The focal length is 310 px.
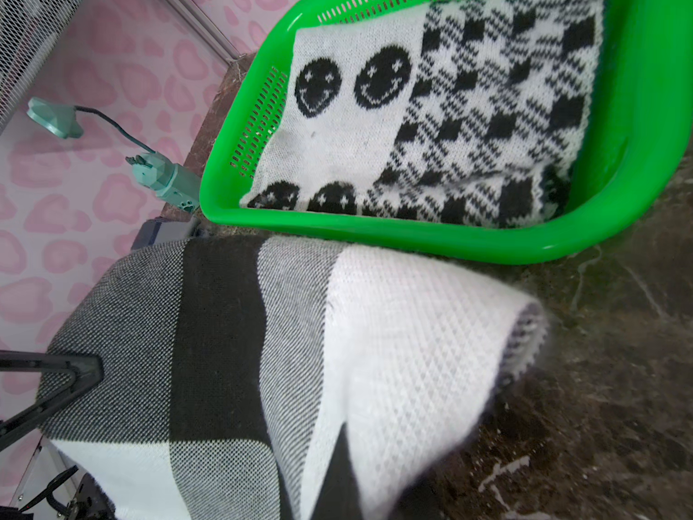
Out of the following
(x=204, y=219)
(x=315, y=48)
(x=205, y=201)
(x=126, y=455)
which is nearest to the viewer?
(x=126, y=455)

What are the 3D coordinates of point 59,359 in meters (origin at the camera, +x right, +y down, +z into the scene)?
(-0.186, 0.061, 0.211)

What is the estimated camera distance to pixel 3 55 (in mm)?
422

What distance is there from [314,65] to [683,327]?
14.88 inches

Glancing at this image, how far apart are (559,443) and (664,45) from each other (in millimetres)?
201

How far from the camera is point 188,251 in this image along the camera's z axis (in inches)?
8.96

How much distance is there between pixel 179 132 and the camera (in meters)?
0.691

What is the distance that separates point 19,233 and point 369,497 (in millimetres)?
720

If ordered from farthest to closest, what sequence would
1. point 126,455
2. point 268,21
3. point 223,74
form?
point 223,74 > point 268,21 > point 126,455

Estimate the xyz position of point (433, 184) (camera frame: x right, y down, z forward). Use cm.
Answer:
(6.4, -5.1, 22.0)

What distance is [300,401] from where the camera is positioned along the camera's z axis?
5.22 inches

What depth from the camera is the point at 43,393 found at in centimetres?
21.0

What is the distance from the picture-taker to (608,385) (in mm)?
173

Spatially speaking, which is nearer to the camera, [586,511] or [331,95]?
[586,511]

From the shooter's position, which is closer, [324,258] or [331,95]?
[324,258]

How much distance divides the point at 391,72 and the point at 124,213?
59.7 centimetres

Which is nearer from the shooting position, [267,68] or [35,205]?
[267,68]

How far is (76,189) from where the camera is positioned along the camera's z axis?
580 millimetres

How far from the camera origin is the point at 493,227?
0.162 metres

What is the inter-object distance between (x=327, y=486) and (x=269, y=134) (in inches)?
13.99

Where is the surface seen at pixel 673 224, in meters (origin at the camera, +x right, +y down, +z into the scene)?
(0.207, -0.021, 0.181)

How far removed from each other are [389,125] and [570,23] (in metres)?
0.136

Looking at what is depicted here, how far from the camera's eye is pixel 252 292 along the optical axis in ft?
0.616
